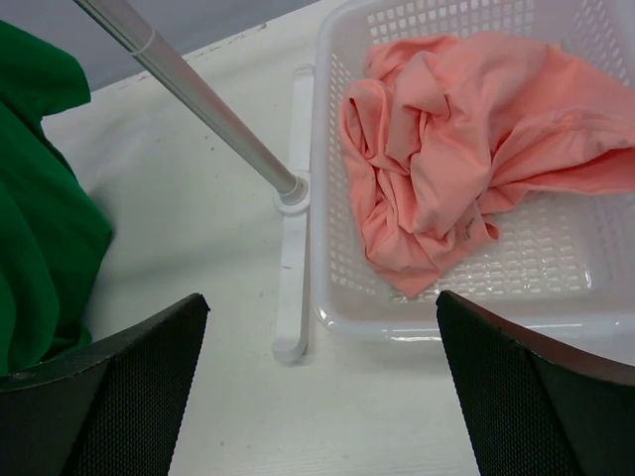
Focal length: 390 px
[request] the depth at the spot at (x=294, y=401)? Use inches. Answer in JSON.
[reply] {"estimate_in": 15.4}
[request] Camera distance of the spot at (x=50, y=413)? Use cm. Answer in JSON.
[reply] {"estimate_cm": 6.4}
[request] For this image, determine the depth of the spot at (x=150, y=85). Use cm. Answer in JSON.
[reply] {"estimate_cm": 63.5}
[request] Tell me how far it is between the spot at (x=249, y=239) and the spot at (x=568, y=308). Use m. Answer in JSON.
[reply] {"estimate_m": 0.333}
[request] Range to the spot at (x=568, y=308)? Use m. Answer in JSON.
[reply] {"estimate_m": 0.287}
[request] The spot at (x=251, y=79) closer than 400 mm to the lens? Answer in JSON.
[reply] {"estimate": false}
